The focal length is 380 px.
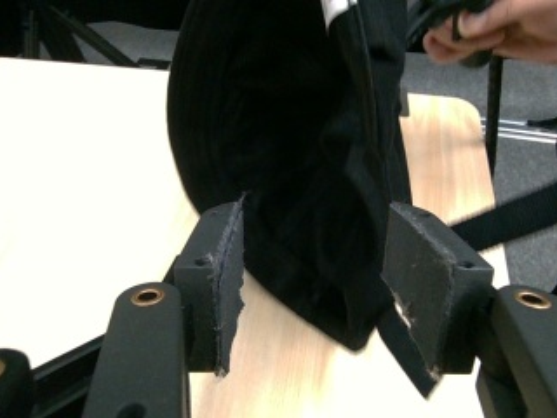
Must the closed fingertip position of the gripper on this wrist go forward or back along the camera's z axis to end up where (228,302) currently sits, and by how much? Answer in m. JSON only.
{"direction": "back", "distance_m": 0.030}

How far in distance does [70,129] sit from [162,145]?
0.105m

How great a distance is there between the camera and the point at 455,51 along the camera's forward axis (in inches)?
9.63

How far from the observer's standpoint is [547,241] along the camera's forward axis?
1073mm

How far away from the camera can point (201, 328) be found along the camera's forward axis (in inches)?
2.98

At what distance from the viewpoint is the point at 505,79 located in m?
1.499

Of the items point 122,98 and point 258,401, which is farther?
point 122,98

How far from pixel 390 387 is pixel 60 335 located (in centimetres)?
23.3

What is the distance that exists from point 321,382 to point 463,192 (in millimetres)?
208

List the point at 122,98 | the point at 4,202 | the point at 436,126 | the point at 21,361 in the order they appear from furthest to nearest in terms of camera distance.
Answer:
1. the point at 122,98
2. the point at 436,126
3. the point at 4,202
4. the point at 21,361

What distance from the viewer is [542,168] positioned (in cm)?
122.3

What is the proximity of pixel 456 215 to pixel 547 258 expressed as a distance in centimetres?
94.8

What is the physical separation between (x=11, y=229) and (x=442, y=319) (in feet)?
1.185

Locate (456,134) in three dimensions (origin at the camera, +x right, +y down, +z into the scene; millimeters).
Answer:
(180, -75, 378)

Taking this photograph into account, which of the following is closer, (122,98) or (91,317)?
(91,317)

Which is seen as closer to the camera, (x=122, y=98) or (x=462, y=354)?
(x=462, y=354)

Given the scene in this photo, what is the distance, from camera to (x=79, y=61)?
4.458 feet

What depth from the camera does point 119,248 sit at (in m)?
0.310

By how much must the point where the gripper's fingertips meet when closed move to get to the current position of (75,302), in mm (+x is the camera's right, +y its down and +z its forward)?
(-163, 63, 171)

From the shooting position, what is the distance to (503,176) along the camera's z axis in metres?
1.204

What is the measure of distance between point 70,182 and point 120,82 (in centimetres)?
15.0

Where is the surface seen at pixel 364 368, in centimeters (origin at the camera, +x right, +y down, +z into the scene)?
(5.8, 10.7, 25.2)

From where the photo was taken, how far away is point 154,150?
0.375 meters

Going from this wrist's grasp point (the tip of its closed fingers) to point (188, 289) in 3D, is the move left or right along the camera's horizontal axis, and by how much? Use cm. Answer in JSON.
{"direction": "left", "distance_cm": 2.8}

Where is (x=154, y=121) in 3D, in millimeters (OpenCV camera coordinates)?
(-131, -93, 399)

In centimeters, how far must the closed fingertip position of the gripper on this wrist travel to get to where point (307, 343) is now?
17.3

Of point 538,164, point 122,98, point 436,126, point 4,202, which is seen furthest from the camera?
point 538,164
